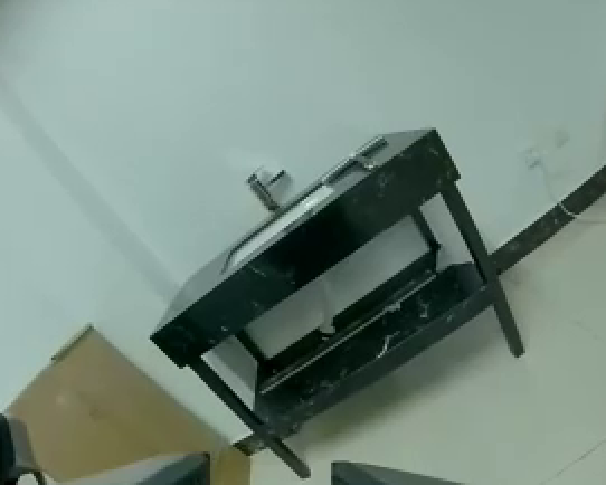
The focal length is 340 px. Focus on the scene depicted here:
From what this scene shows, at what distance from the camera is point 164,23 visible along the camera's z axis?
1.152 metres

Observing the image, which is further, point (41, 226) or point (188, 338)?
point (41, 226)

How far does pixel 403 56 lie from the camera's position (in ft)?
4.024

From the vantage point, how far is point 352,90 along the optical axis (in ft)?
4.108

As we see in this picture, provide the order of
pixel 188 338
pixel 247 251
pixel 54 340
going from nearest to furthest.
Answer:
pixel 188 338
pixel 247 251
pixel 54 340

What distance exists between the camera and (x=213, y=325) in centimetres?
91.3

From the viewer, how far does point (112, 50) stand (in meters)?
1.155

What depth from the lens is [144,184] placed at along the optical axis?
1285 millimetres

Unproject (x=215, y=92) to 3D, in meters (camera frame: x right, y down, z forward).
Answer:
(-0.321, -0.577, 1.230)

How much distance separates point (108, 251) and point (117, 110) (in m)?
0.568

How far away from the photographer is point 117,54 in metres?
1.160

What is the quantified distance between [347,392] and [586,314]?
0.893m

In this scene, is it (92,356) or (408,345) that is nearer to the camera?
(408,345)

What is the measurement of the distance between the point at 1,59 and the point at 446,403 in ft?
7.468

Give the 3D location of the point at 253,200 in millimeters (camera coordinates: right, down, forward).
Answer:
(-193, -171, 1335)

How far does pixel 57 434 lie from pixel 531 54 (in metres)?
2.227

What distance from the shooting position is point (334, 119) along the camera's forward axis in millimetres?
1275

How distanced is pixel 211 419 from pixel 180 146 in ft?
3.827

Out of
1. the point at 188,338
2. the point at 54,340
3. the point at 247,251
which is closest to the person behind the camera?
the point at 188,338

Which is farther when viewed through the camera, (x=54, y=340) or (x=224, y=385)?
(x=54, y=340)

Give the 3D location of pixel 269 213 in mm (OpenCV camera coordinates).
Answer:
(-132, -117, 1338)

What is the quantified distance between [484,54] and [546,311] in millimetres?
1023

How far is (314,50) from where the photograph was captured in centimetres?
121.1
